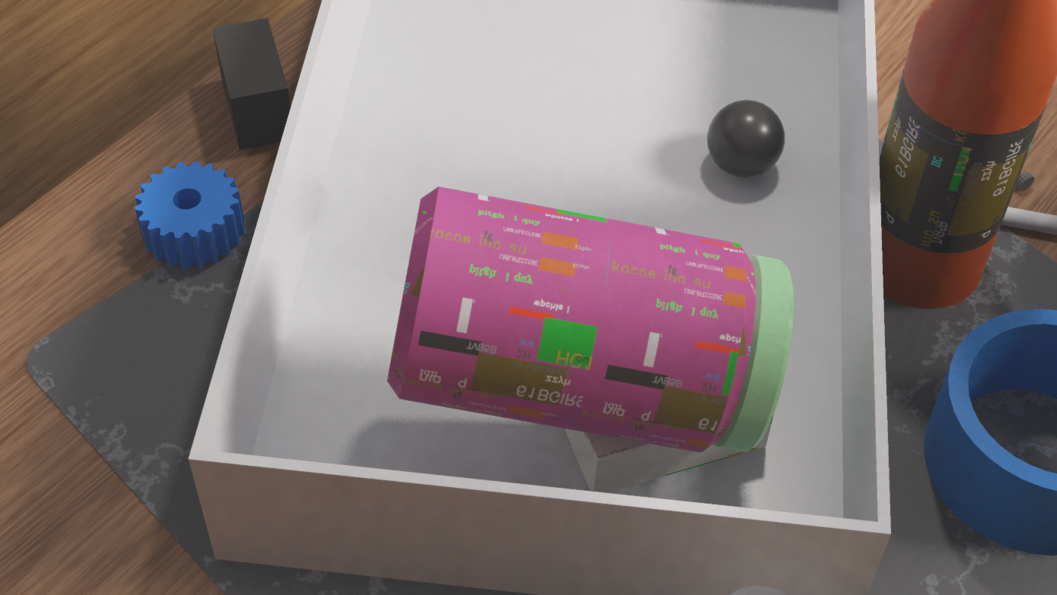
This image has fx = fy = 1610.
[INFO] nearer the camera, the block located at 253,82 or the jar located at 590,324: the jar
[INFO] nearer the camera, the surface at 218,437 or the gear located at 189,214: the surface at 218,437
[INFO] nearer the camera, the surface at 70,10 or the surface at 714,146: the surface at 714,146
